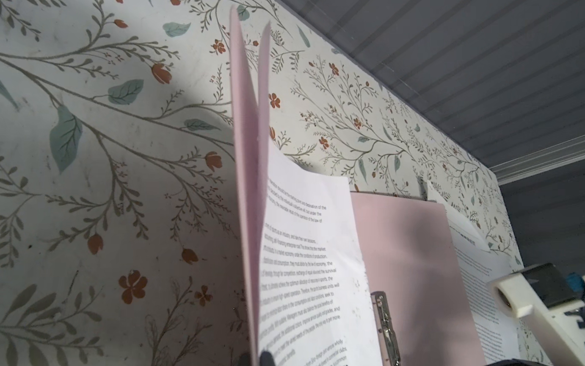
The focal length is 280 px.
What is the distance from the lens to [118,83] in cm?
19.0

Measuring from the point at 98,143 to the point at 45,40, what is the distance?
69mm

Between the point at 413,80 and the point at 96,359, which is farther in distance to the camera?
the point at 413,80

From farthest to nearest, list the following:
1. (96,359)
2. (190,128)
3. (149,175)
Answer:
(190,128), (149,175), (96,359)

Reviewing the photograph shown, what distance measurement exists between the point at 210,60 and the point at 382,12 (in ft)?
0.997

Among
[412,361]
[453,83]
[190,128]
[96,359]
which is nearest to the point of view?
[96,359]

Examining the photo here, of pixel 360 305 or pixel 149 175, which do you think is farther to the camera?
pixel 360 305

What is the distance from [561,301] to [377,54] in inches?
15.39

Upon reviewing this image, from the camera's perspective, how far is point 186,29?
250mm

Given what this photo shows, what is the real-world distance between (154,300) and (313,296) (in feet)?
0.336

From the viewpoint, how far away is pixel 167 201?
7.27 inches

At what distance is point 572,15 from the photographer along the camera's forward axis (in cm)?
48.0

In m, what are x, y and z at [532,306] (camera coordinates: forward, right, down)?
(0.265, 0.201, 0.100)

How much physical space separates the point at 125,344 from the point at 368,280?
0.739 ft

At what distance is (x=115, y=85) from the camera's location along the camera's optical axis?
0.187 meters

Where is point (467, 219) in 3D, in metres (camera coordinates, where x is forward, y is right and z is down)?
(0.557, 0.308, 0.065)

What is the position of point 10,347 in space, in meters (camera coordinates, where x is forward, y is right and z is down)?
(0.109, -0.129, 0.070)

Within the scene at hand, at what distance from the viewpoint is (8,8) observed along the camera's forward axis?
0.515 ft

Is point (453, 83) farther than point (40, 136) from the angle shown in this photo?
Yes

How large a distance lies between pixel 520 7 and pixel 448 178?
245 mm

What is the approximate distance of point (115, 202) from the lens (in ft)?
0.529

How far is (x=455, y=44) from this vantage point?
50.7 cm

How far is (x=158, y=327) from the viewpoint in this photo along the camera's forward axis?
0.154 meters
